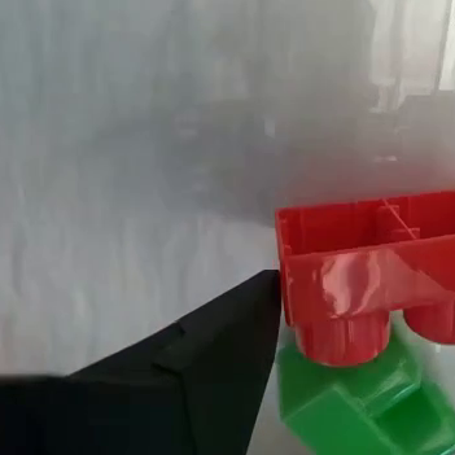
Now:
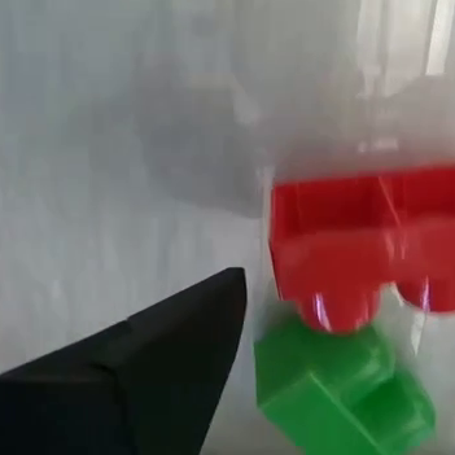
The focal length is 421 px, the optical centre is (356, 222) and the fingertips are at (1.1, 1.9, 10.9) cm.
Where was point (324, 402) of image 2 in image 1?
[349, 414]
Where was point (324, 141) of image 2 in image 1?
[339, 157]
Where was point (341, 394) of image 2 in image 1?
[366, 406]
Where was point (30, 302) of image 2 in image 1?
[54, 312]
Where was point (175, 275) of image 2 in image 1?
[195, 285]
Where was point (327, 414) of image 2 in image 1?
[352, 426]
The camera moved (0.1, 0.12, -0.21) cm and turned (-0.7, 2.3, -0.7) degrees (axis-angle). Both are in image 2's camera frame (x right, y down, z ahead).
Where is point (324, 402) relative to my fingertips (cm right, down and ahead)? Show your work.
Same point in image 1: (349, 414)
Lens distortion: small
With the camera's turn undone = (349, 414) rotated by (0.7, -2.3, 0.7) degrees = (330, 408)
Disparity in x = 330 - 324 = 6 px, too small to triangulate
Depth by eye ~ 13.5 cm
Right of the camera = (x - centre x) * depth / focal length = (324 - 356) * 13.5 / 421 = -1.0 cm
Down from the camera = (y - centre y) * depth / focal length = (402 - 222) * 13.5 / 421 = 5.8 cm
From the fingertips = (right, down, depth) - fingertips = (-1.0, 5.8, 13.5) - (1.1, 1.9, 10.9) = (-2.1, 3.9, 2.6) cm
Between the fingers? no
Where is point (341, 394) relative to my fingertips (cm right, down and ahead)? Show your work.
Same point in image 1: (366, 406)
Lens distortion: small
With the camera's turn undone = (366, 406) rotated by (0.7, -2.3, 0.7) degrees = (347, 400)
Disparity in x = 347 - 341 = 6 px, too small to triangulate
Depth by eye ~ 13.6 cm
Right of the camera = (x - centre x) * depth / focal length = (341 - 356) * 13.6 / 421 = -0.5 cm
Down from the camera = (y - centre y) * depth / focal length = (394 - 222) * 13.6 / 421 = 5.6 cm
From the fingertips = (right, down, depth) - fingertips = (-0.5, 5.6, 13.6) - (1.1, 1.9, 10.9) = (-1.6, 3.7, 2.7) cm
Between the fingers? no
